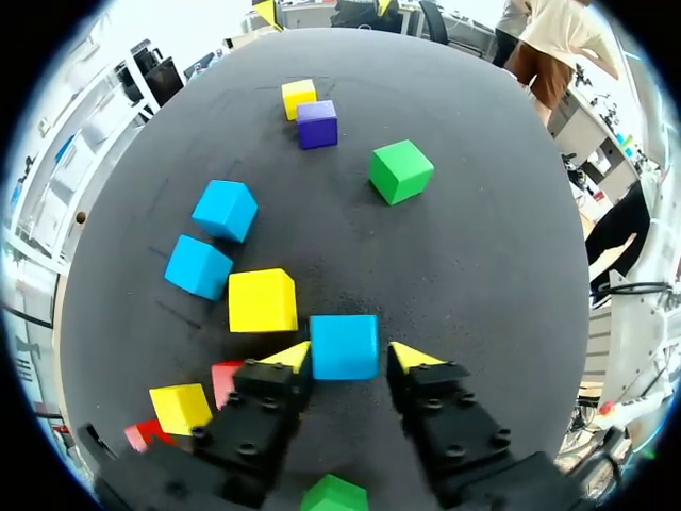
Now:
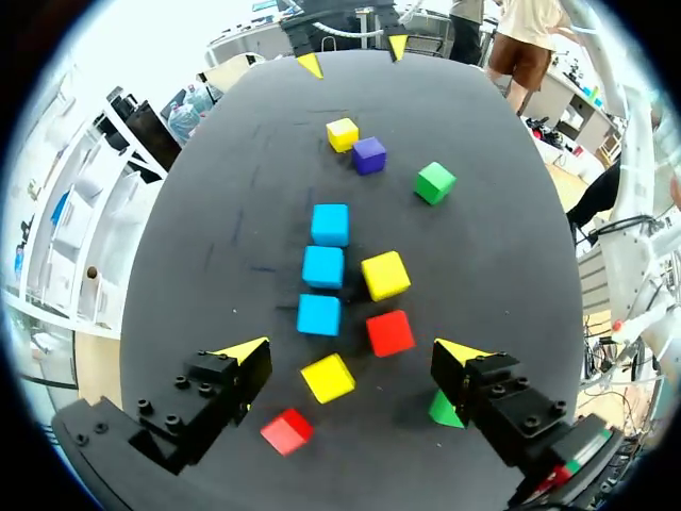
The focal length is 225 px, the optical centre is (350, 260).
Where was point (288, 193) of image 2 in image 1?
[212, 164]
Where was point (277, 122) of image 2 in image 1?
[245, 87]
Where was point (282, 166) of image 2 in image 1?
[222, 133]
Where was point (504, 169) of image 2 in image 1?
[519, 180]
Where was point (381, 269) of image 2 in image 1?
[250, 294]
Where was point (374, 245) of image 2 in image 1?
[273, 249]
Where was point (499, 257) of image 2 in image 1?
[482, 308]
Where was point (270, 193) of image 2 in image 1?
[197, 162]
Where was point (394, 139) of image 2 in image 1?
[368, 113]
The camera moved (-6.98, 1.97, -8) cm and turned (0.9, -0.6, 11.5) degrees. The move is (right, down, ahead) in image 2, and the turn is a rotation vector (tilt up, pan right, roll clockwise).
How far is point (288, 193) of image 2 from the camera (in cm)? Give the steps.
Same point in image 1: (212, 164)
Lens distortion: too large to triangulate
Estimated depth ≈ 25.0 cm
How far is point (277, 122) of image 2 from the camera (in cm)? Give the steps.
Same point in image 1: (245, 87)
Lens distortion: too large to triangulate
Estimated depth ≈ 30.4 cm
